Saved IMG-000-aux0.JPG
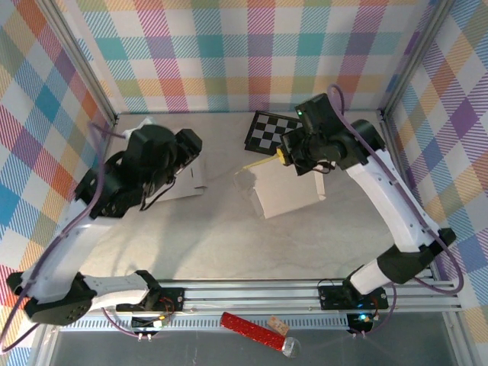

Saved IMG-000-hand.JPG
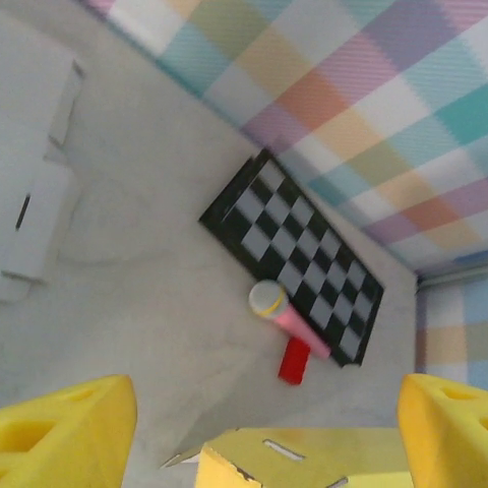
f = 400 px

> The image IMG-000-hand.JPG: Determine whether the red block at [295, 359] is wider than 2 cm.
Yes
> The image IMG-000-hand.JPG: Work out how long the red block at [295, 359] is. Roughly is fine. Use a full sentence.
In real life, the red block at [295, 359] is about 7 cm long.
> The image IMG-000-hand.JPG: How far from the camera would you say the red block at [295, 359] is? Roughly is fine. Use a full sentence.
The estimated depth of the red block at [295, 359] from the camera is 60 cm.
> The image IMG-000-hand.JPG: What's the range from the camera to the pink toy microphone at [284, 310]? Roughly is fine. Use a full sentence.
The scene depth at the pink toy microphone at [284, 310] is 58 cm.
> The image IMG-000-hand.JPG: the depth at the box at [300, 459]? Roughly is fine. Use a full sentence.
The box at [300, 459] has a depth from the camera of 24 cm.
